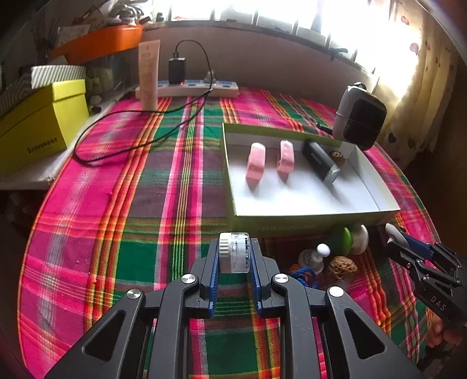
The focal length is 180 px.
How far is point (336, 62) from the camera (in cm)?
44.6
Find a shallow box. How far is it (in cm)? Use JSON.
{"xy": [309, 217], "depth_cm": 14.2}
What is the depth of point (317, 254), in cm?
13.9
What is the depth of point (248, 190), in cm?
19.7
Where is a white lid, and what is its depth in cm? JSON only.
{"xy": [224, 252], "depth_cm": 10.1}
